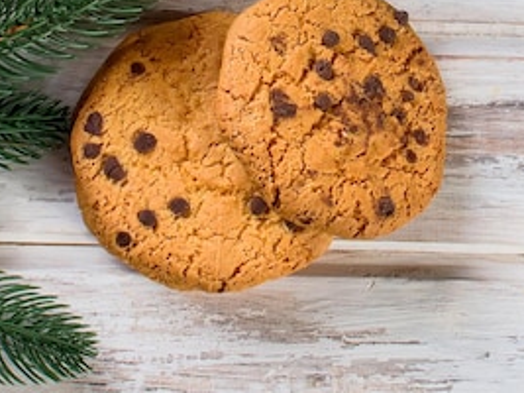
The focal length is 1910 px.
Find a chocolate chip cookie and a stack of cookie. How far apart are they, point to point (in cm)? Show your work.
Chocolate chip cookie: at (177, 168), depth ≈ 62.3 cm
Stack of cookie: at (260, 136), depth ≈ 60.6 cm
Offset in the image plane ≈ 3.0 cm
Depth offset = 62.3 - 60.6 = 1.7 cm
Distance = √(offset in the image plane² + depth offset²) = √(3.0² + 1.7²) = 3.4 cm
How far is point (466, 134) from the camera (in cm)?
68.1
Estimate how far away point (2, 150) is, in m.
0.624
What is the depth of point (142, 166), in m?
0.624
